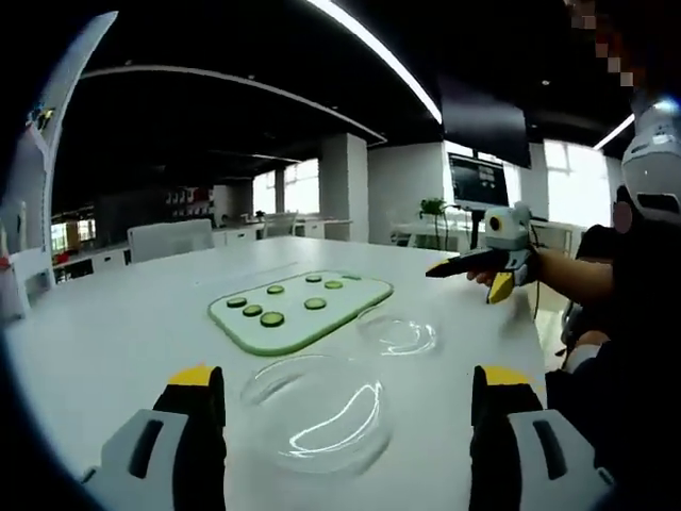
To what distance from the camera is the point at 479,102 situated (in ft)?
2.28

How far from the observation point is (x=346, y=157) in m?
4.24

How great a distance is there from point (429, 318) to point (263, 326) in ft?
0.71

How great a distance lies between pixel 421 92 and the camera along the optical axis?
2.25m

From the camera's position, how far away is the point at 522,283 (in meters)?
0.27

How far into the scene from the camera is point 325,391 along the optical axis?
0.16 m

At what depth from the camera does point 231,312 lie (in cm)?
28.9

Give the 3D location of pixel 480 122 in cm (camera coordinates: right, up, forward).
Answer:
(56.7, 58.8, 71.0)

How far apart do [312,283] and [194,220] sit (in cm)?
89.6

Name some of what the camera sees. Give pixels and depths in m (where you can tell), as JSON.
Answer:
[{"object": "petri dish", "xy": [317, 413], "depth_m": 0.138}, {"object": "white table", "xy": [128, 341]}, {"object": "lid", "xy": [398, 332], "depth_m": 0.256}, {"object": "green cutting board", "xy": [301, 308], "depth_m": 0.314}]

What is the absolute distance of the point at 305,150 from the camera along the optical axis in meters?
5.00

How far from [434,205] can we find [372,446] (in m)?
3.02

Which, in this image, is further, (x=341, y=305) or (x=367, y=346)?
(x=341, y=305)

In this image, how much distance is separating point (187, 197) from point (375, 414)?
6.03 metres

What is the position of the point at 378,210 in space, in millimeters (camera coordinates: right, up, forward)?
(712, 1182, 5227)

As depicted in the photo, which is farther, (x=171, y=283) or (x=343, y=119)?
(x=343, y=119)

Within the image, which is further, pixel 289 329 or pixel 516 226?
pixel 516 226

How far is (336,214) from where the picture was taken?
4608 millimetres
